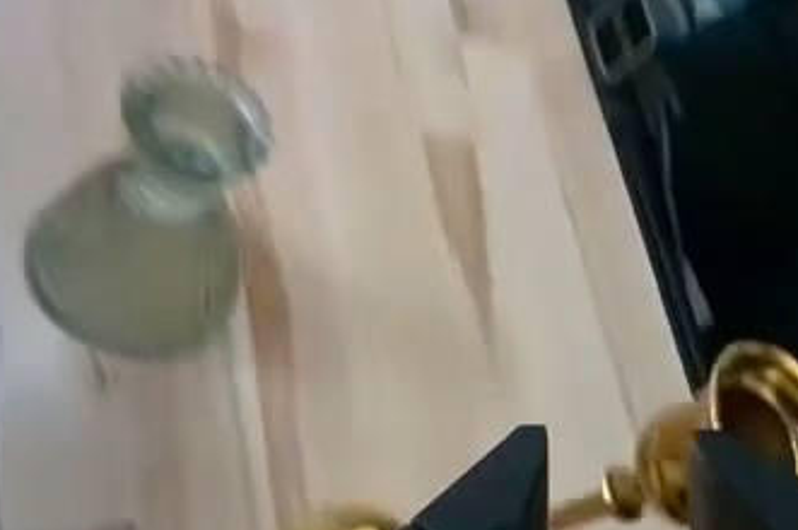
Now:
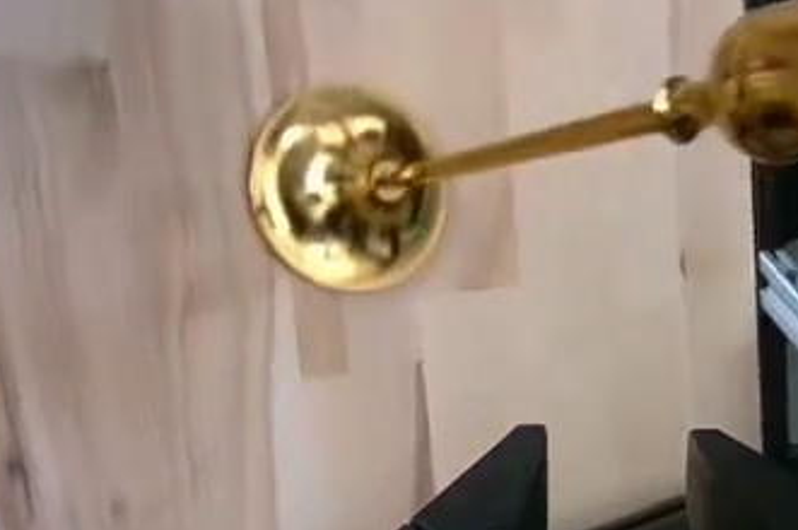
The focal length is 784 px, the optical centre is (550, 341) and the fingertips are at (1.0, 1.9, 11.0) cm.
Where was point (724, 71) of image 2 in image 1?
[646, 460]
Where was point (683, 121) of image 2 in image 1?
[624, 505]
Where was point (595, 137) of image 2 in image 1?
[559, 522]
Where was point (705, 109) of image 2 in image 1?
[639, 492]
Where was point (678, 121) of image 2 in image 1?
[620, 506]
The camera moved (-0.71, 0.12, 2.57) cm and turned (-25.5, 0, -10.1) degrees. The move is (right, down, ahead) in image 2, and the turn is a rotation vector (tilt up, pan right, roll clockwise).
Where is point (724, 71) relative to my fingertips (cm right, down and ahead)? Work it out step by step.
Match in image 1: (646, 460)
Lens distortion: small
Corrected for the turn = (646, 460) rotated by (25.5, 0, 10.1) degrees = (657, 121)
Disparity in x = 657 - 724 = -67 px
Pixels from centre = 657 - 550 = 107 px
Depth = (focal length * move right - pixels from centre * move ahead) / disparity = (784 * (-0.71) - 107 * 2.57) / (-67) = (-556.64 - 274.99) / (-67) = -831.63 / (-67) = 12.4 cm
Right of the camera = (x - centre x) * depth / focal length = (724 - 550) * 12.4 / 784 = 2.8 cm
Down from the camera = (y - centre y) * depth / focal length = (71 - 341) * 12.4 / 784 = -4.3 cm
From the fingertips = (right, down, depth) - fingertips = (2.8, -4.3, 12.4) - (1.0, 1.9, 11.0) = (1.8, -6.2, 1.4) cm
Between the fingers? no
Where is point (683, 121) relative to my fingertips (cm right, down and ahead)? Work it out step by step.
Match in image 1: (624, 505)
Lens distortion: small
Corrected for the turn = (624, 505) rotated by (25.5, 0, 10.1) degrees = (626, 163)
Disparity in x = 626 - 683 = -57 px
Pixels from centre = 626 - 550 = 76 px
Depth = (focal length * move right - pixels from centre * move ahead) / disparity = (784 * (-0.71) - 76 * 2.57) / (-57) = (-556.64 - 195.32) / (-57) = -751.96 / (-57) = 13.2 cm
Right of the camera = (x - centre x) * depth / focal length = (683 - 550) * 13.2 / 784 = 2.2 cm
Down from the camera = (y - centre y) * depth / focal length = (121 - 341) * 13.2 / 784 = -3.7 cm
From the fingertips = (right, down, depth) - fingertips = (2.2, -3.7, 13.2) - (1.0, 1.9, 11.0) = (1.2, -5.6, 2.2) cm
Between the fingers? no
